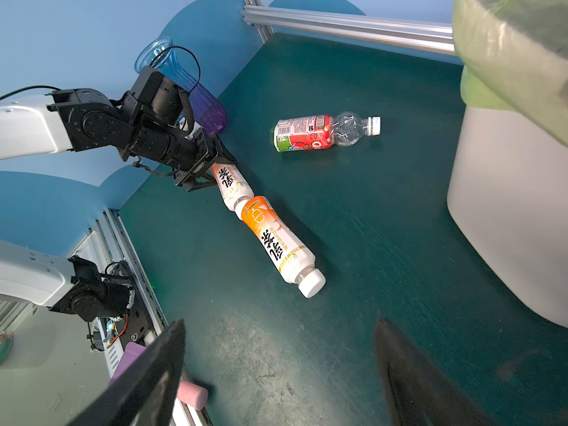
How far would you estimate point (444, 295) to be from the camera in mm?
331

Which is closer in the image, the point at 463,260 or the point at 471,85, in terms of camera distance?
the point at 471,85

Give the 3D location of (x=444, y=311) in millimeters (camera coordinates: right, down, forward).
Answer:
(207, 117, 325)

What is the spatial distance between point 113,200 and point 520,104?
0.859 metres

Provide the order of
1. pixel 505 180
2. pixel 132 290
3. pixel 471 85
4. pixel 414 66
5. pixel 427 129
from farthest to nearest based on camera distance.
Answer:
pixel 132 290, pixel 414 66, pixel 427 129, pixel 505 180, pixel 471 85

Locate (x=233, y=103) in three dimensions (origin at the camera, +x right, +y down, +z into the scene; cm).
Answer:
(-14.7, -29.9, 67.1)

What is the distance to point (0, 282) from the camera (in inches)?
12.68

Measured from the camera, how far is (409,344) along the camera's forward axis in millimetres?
81

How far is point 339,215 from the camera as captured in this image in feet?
1.395

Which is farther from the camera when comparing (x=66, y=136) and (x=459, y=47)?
(x=66, y=136)

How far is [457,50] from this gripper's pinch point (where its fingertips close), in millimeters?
182

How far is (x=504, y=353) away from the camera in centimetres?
29.2

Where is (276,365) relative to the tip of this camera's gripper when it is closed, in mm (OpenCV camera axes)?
(-7, 170, 279)

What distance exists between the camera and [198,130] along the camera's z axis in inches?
17.44

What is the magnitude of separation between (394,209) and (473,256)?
0.373 ft

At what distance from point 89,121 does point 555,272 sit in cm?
52.4

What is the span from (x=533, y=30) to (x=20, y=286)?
57.6 centimetres

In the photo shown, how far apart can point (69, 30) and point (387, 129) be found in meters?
0.695

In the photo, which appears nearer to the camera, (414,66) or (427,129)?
(427,129)

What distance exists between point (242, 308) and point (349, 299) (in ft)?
0.606

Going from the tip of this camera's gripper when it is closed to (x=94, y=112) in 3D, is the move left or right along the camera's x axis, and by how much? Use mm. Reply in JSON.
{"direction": "left", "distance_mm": 244}

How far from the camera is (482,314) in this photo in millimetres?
311

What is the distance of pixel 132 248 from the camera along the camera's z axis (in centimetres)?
60.3

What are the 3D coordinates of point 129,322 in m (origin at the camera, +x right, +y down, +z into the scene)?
(-0.322, 0.211, 0.500)

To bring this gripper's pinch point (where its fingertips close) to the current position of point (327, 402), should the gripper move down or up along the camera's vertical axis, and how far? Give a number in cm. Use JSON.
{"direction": "down", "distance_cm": 19.0}

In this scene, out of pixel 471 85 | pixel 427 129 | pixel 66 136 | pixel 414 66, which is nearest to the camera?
pixel 471 85

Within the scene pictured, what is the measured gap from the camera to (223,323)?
434 mm
